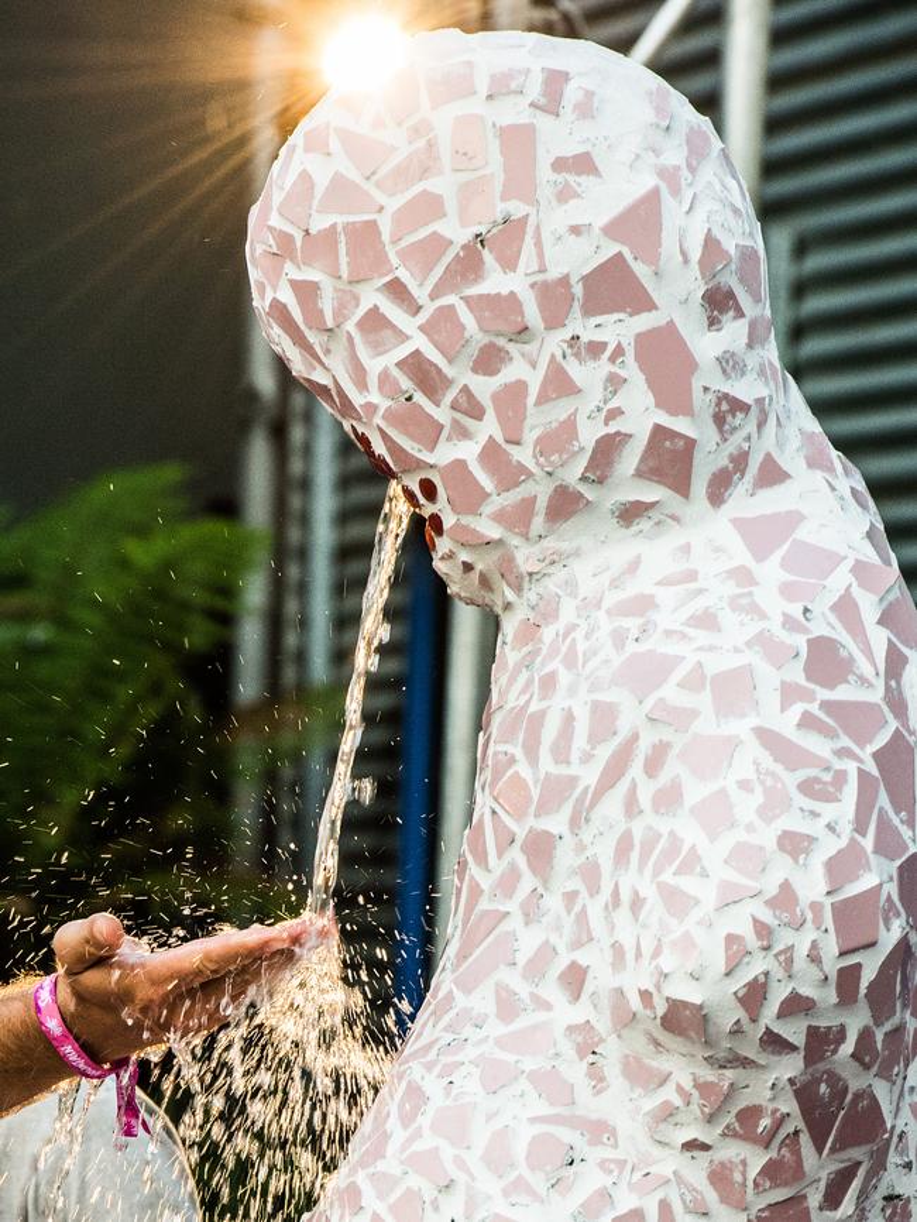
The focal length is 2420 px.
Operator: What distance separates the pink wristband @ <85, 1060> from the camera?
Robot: 1.23 metres
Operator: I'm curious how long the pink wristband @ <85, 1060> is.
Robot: 0.09 metres
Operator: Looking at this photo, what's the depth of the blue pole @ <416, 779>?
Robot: 2.44 metres
